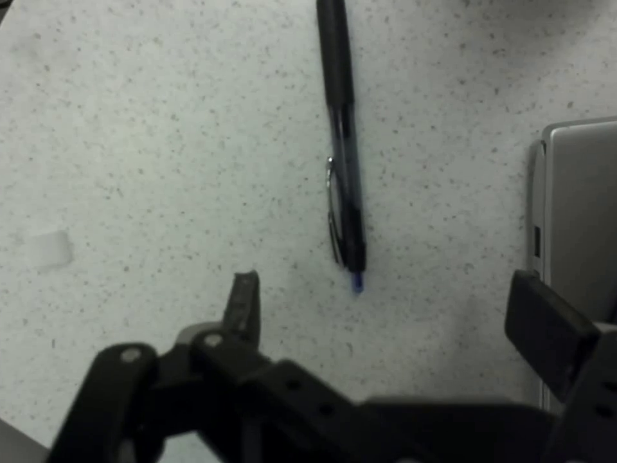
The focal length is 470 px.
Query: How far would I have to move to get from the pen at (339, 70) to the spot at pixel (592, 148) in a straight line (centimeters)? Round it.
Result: Looks like 10 cm.
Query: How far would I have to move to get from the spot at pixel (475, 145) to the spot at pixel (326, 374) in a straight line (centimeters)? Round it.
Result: Looks like 13 cm.
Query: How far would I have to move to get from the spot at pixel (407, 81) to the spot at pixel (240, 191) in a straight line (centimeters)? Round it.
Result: Looks like 9 cm.
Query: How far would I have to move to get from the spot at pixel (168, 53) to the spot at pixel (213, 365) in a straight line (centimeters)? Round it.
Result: Looks like 14 cm.
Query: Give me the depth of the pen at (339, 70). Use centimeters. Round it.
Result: 19 cm from the camera.
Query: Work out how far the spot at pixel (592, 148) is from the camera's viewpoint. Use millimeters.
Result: Roughly 181 mm from the viewpoint.
